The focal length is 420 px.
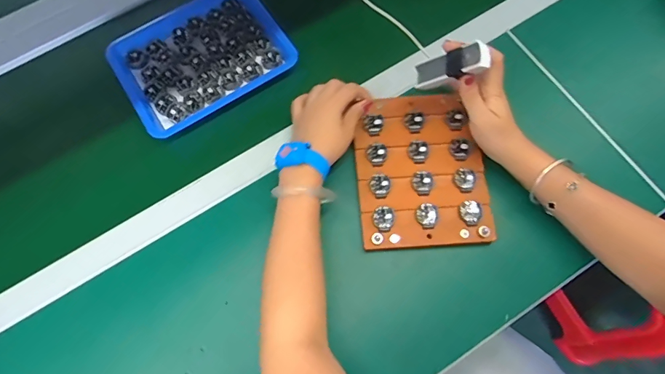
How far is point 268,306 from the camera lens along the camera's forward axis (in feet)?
1.161

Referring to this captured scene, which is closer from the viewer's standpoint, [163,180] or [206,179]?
[206,179]

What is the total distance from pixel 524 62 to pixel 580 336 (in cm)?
75.4

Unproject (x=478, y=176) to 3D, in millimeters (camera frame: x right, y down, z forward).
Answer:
(172, -12, 493)

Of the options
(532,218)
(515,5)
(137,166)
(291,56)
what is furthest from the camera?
(515,5)

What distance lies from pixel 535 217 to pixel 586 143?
0.675 ft

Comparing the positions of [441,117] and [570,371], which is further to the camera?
[570,371]

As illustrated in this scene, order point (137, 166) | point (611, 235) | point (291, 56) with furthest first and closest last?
point (137, 166) > point (291, 56) > point (611, 235)

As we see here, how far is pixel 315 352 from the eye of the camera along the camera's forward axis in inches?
12.89

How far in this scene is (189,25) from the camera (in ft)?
1.907

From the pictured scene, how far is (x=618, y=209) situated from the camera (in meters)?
0.415

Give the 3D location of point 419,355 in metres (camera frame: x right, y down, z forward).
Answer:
(0.099, 0.193, 0.480)

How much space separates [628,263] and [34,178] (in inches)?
32.50

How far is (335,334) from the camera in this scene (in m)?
0.483

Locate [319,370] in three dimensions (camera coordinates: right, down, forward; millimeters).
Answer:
(-10, 136, 311)

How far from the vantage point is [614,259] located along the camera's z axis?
426 millimetres

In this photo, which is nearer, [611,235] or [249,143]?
[611,235]

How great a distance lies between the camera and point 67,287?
0.463 metres

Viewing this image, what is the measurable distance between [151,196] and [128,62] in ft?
0.987

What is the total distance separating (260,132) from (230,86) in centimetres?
27.6

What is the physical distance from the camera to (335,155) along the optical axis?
470 mm

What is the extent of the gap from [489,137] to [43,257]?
0.698m

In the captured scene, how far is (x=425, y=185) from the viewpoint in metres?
0.490
